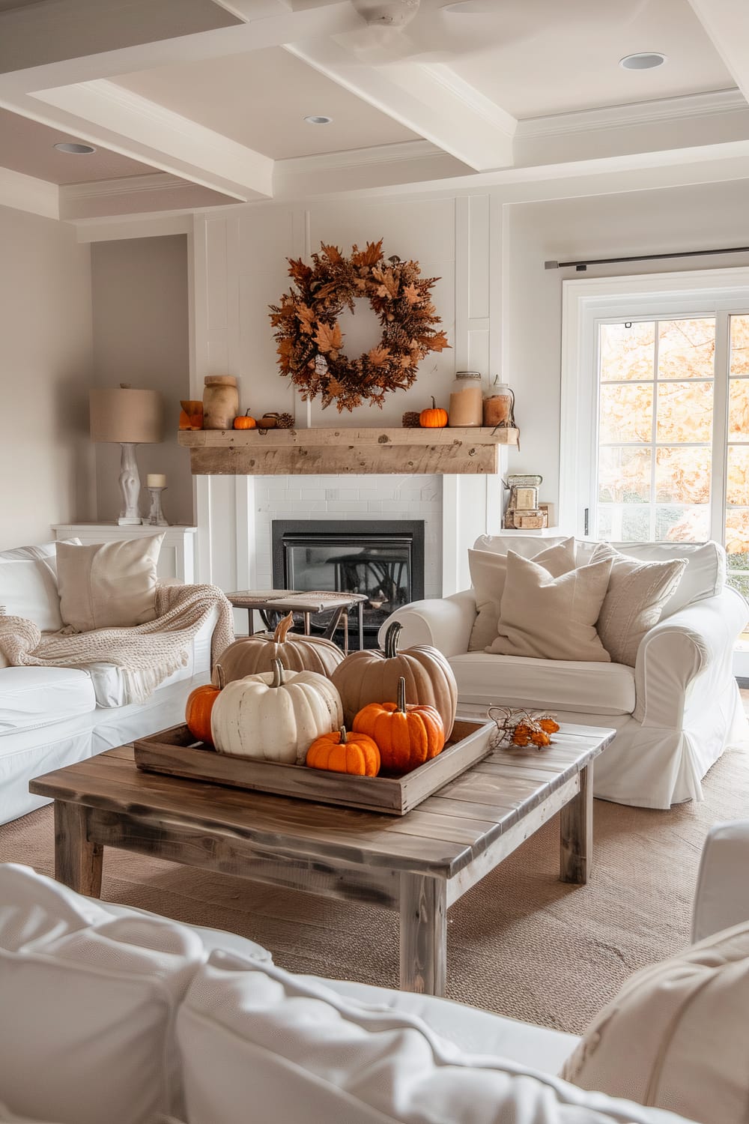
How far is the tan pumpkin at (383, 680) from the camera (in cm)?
224.4
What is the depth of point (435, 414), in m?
5.391
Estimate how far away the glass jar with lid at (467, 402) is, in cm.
531.6
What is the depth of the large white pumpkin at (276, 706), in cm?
204.3
